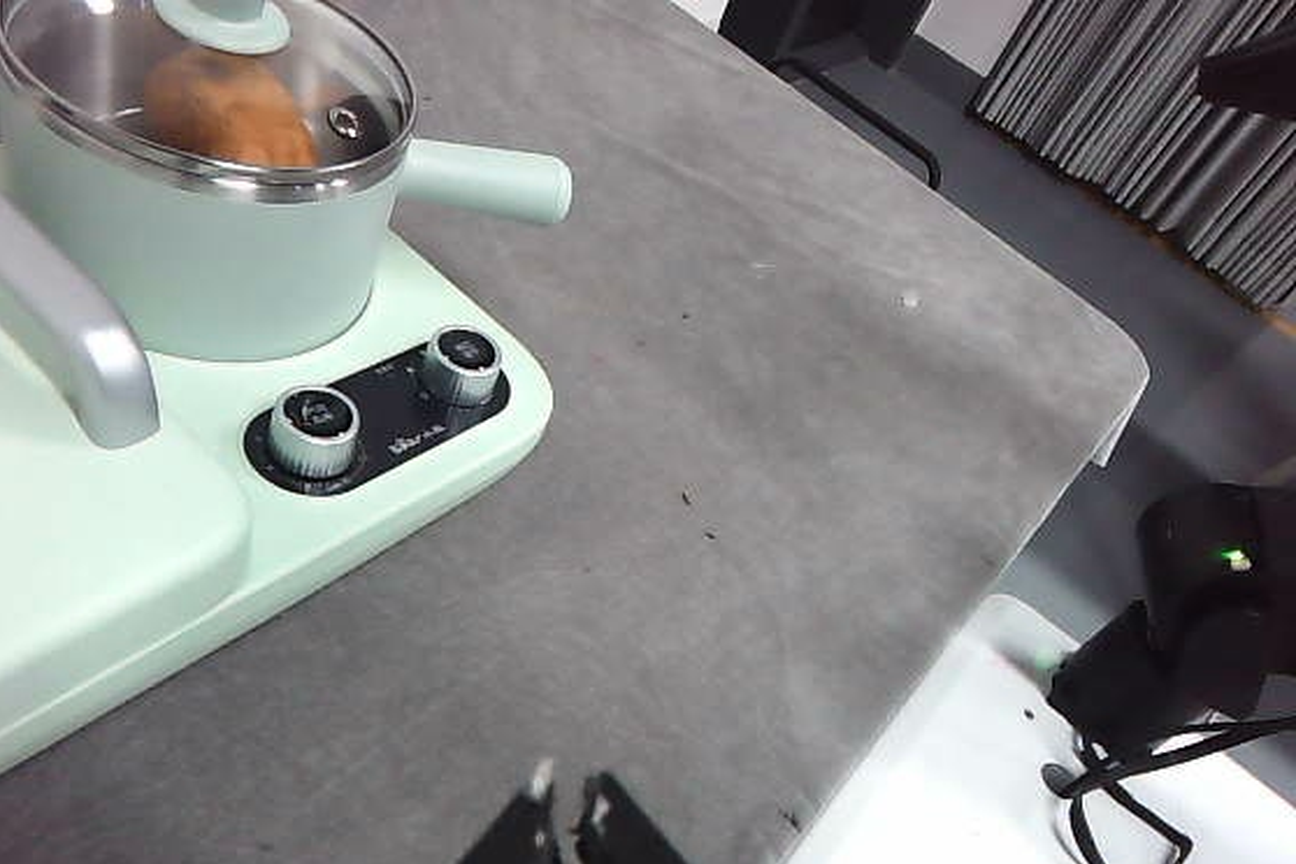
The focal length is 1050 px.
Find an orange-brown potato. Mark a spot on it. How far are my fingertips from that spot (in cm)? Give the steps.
Where the fingertips would meet: at (578, 811), depth ≈ 12.3 cm
Orange-brown potato: at (219, 105), depth ≈ 41.0 cm
Forward = object depth − fingertip depth = 41.0 − 12.3 = 28.7 cm
Right of the fingertips ≈ -13.7 cm
Down from the fingertips ≈ -20.5 cm
Total distance = √(forward² + right² + down²) = √(28.7² + (-13.7)² + (-20.5)²) = 37.8 cm
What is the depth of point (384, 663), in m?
0.437
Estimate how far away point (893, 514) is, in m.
0.618
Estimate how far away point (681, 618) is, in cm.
51.0
